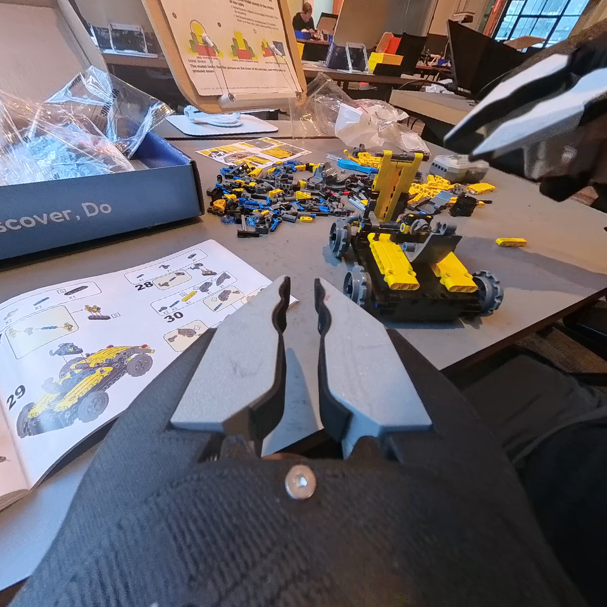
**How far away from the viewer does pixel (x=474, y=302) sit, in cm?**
It's roughly 20.3 cm from the lens.

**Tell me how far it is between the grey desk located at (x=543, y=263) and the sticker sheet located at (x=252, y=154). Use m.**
Just about 0.484 m.

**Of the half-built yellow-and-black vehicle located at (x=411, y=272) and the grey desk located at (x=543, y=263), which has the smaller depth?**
That would be the half-built yellow-and-black vehicle.

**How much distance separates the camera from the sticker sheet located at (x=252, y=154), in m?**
Depth: 0.484 m.

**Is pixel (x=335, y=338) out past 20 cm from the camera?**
Nope.

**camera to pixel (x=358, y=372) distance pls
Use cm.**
Approximately 7.8 cm.

